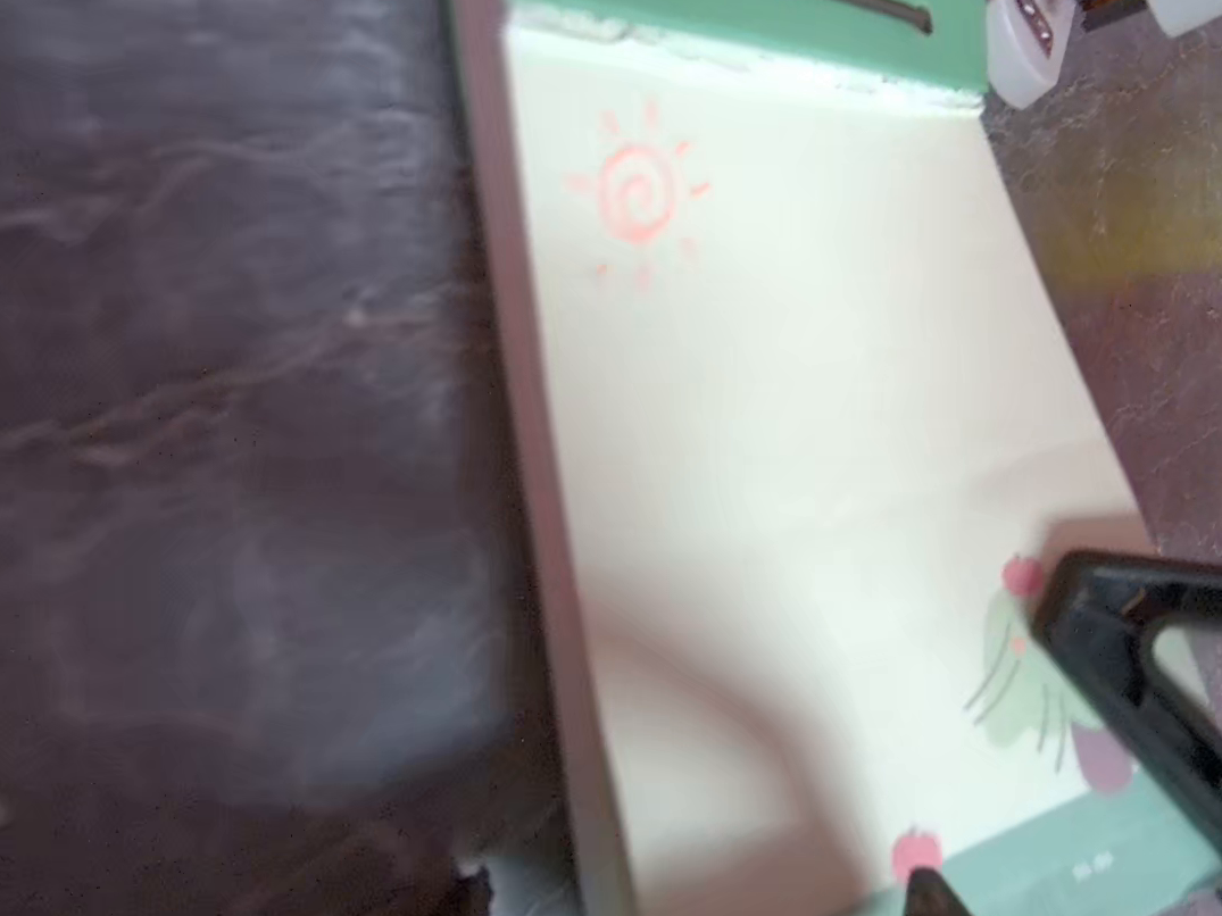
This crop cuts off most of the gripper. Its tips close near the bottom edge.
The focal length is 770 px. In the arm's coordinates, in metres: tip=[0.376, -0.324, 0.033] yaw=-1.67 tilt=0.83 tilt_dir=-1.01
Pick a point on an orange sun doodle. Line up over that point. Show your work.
Orange sun doodle: at (641, 191)
Spot straight below the gripper: (698, 911)
Offset right in the image ~ -0.007 m
Offset up in the image ~ 0.083 m
Image right, in the arm's axes = (cos(yaw), sin(yaw)) = (cos(-1.67), sin(-1.67)) = (-0.099, -0.995)
Image up, in the arm's axes = (-sin(yaw), cos(yaw)) = (0.995, -0.099)
Move = offset right * image right + offset up * image up = -0.007 * (-0.099, -0.995) + 0.083 * (0.995, -0.099) = (0.083, -0.001) m
Goal = tip + move = (0.376, -0.324) + (0.083, -0.001) = (0.459, -0.325) m
Distance to move = sqrt(0.083**2 + (-0.001)**2) = 0.083 m
Lined up to begin with (within 0.02 m)? 0.083 >= 0.02, so no
